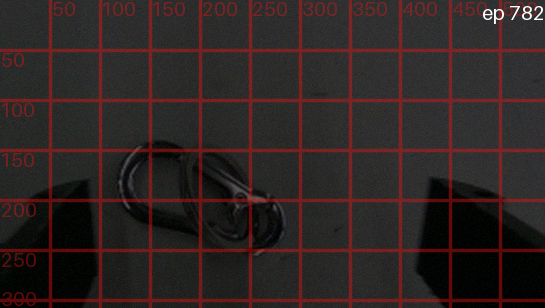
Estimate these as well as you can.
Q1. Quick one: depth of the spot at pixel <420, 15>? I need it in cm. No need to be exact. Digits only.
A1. 17

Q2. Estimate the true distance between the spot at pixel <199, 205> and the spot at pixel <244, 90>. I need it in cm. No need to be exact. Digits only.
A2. 4

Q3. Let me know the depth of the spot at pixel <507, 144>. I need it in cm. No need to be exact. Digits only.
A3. 17

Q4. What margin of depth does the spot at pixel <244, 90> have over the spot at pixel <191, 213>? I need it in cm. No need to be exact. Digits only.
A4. 2

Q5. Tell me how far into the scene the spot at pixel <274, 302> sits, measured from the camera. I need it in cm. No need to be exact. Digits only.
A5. 13

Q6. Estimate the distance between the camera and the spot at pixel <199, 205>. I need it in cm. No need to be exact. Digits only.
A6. 12

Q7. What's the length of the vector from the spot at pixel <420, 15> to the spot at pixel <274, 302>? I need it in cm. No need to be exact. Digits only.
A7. 11

